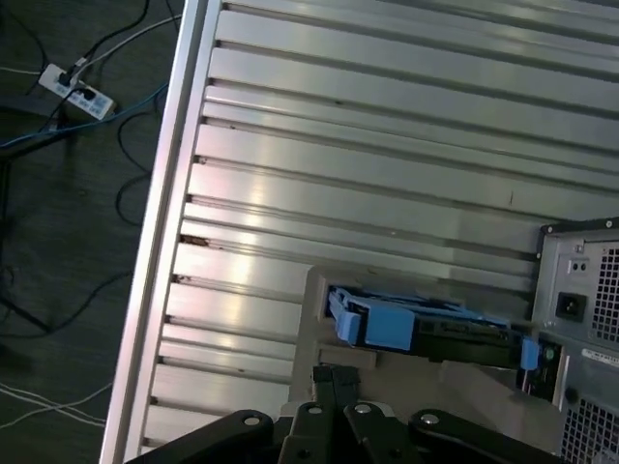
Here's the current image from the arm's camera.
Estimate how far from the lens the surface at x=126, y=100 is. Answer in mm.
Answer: I'd say 1217 mm.
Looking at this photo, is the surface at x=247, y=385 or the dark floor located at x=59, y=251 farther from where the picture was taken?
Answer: The dark floor located at x=59, y=251 sits farther back.
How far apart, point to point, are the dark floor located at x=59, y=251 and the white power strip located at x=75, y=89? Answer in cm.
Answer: Somewhere around 51.1 cm.
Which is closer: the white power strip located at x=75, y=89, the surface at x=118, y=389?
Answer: The surface at x=118, y=389.
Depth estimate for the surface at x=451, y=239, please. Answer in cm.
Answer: 38.5 cm or so.
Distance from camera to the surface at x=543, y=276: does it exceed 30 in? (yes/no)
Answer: no
